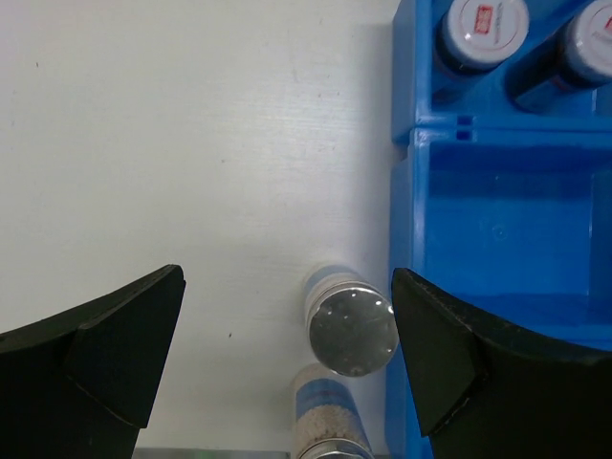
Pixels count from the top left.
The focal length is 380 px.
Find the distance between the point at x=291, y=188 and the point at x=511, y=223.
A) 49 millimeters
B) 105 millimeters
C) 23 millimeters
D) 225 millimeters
D) 225 millimeters
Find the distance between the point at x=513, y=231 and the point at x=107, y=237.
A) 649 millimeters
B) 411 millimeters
B) 411 millimeters
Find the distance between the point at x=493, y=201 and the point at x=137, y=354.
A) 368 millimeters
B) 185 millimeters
A) 368 millimeters
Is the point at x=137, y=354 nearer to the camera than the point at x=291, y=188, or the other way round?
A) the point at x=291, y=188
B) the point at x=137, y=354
B) the point at x=137, y=354
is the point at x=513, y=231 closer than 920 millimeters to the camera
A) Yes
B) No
A) Yes
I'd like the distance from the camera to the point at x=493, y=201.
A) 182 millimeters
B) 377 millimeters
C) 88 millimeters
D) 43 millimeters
B) 377 millimeters
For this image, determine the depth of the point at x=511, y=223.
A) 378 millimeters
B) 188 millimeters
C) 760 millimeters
A) 378 millimeters
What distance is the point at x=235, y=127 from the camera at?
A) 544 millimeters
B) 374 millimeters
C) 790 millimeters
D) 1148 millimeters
B) 374 millimeters
